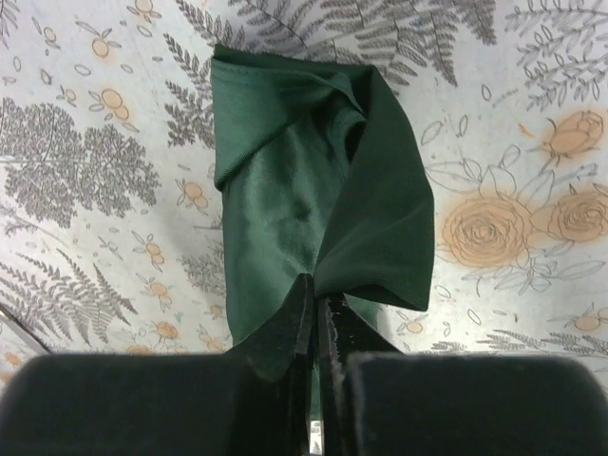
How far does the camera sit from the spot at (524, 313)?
21.4cm
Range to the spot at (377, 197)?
14.6cm
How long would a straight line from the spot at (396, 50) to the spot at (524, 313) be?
15.1cm
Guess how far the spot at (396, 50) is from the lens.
16.0cm
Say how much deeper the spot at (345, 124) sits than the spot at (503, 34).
3.1cm
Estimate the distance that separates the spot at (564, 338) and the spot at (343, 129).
16.6cm
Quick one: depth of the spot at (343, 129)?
17.9cm
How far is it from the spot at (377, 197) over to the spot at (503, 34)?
7.5cm
